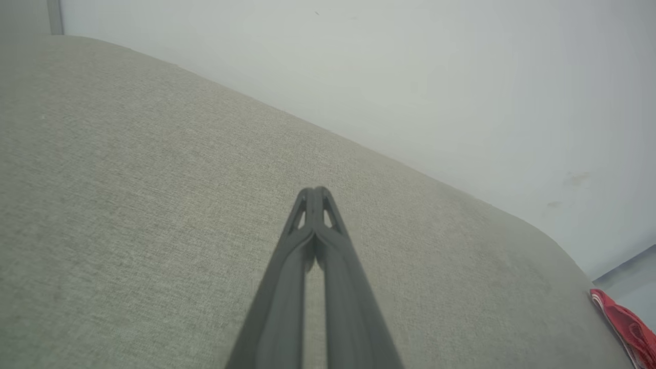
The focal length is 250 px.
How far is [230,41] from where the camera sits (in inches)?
22.12

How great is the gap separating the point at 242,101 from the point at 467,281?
0.413m

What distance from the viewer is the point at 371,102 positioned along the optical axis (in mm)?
619

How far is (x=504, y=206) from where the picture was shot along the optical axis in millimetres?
771

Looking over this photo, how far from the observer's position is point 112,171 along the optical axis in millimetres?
208

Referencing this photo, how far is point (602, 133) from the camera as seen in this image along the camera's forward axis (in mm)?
619

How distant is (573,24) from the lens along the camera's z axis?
1.622 feet

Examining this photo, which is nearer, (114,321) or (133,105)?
(114,321)

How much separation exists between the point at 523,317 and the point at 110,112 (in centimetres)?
52.0

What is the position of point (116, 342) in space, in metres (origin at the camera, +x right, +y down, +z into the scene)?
(-0.122, 0.096, 0.138)

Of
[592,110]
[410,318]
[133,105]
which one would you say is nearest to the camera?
[410,318]

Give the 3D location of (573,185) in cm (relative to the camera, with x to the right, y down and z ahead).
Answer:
(72.8, 2.5, 71.4)

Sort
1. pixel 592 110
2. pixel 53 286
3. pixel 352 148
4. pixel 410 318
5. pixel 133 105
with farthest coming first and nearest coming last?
pixel 592 110 > pixel 352 148 > pixel 133 105 > pixel 410 318 > pixel 53 286

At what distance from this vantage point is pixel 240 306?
17.8 cm

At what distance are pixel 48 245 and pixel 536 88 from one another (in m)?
0.832

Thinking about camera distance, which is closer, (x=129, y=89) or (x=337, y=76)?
(x=129, y=89)

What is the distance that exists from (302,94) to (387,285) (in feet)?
1.648

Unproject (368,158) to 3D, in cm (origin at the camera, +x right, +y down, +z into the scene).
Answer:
(7.2, -3.4, 43.9)

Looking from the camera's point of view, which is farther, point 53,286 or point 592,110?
point 592,110

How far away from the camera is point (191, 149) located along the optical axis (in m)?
0.267

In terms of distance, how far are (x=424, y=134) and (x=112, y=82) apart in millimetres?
631

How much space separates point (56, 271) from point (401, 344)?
0.251 metres

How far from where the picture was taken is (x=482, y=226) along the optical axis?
1.371 ft
